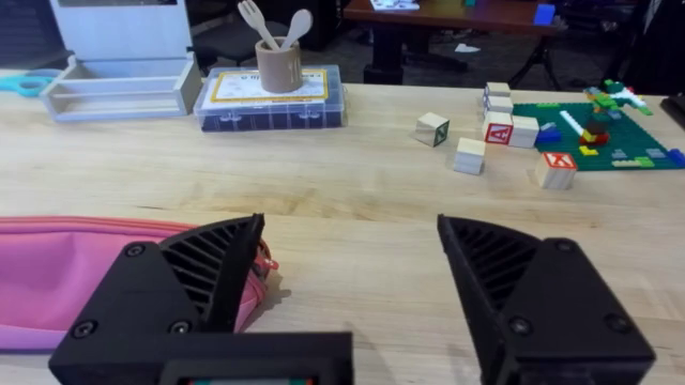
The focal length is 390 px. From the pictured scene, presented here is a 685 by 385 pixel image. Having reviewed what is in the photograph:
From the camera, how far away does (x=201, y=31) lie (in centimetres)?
206.0

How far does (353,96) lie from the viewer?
1.977 feet

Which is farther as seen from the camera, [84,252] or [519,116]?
[519,116]

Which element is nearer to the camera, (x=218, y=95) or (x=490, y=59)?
(x=218, y=95)

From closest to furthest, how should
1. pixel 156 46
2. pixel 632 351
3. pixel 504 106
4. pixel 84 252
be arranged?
pixel 632 351, pixel 84 252, pixel 504 106, pixel 156 46

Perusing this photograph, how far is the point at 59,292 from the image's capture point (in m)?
0.264

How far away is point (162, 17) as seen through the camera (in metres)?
0.582

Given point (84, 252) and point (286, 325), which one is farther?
point (286, 325)

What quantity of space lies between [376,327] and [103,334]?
0.764 feet

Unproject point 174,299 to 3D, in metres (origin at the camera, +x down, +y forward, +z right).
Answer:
(0.034, 0.118, -0.052)

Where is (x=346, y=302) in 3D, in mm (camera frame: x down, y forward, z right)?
(96, 326, -1)

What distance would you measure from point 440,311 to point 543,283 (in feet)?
0.695

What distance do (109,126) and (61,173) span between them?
105 mm

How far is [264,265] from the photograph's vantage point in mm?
296

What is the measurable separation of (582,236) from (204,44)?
6.355ft

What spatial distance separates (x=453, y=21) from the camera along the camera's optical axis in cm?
130.6

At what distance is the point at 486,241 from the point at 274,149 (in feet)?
1.239

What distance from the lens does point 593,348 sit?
0.099 metres

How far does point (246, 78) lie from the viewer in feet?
1.869

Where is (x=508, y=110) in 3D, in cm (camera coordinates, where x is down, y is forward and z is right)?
(-10.2, 52.3, 21.6)

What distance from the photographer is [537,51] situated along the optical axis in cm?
229.9

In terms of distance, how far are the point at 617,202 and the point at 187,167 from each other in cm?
48.3

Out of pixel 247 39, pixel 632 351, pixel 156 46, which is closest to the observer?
pixel 632 351
